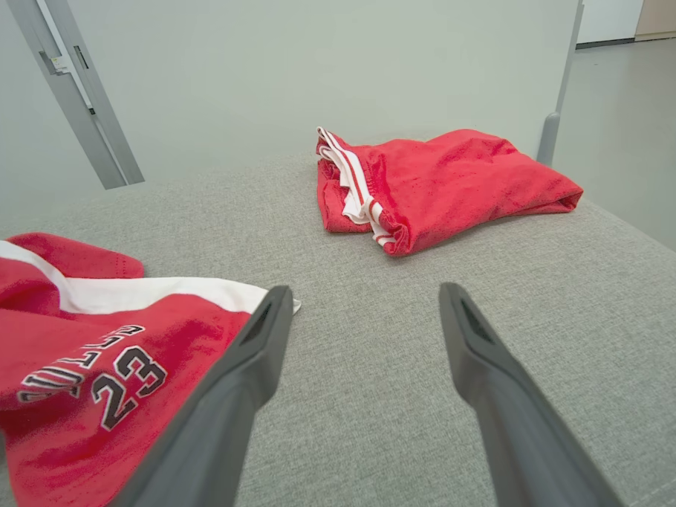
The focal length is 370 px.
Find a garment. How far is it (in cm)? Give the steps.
Position in the image: (409, 190)
Edge pixels: (317, 191), (581, 194)
Size in the image = √((581 − 317)² + (194 − 191)²) = 264 px
Physical size ≈ 23.1 cm
Distance = focal length × physical size ÷ size in the image = 370 × 23.1 ÷ 264 = 32.4 cm
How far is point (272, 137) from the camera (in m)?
0.75
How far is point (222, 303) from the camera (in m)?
0.23
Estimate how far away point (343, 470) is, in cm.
17.0
